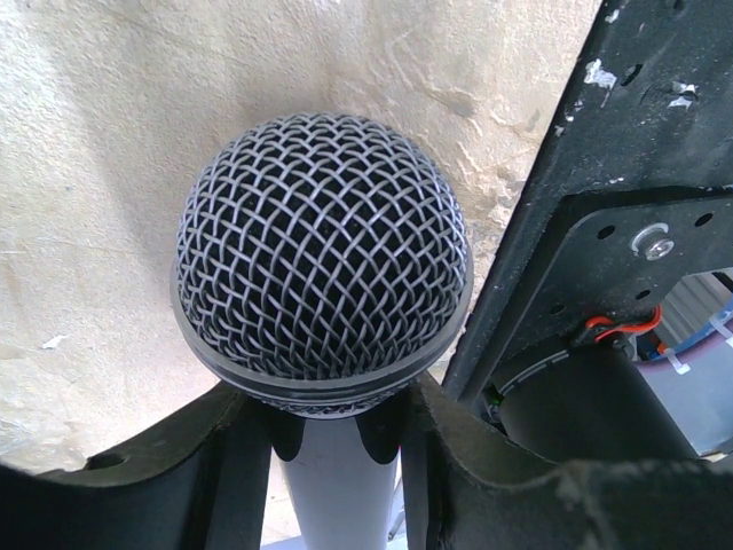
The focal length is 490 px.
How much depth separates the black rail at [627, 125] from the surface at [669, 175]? 2.4 cm, approximately.
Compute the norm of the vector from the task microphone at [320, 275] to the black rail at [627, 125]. Roughly 10.5 cm.
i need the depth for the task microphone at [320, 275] That's 8.3 cm.
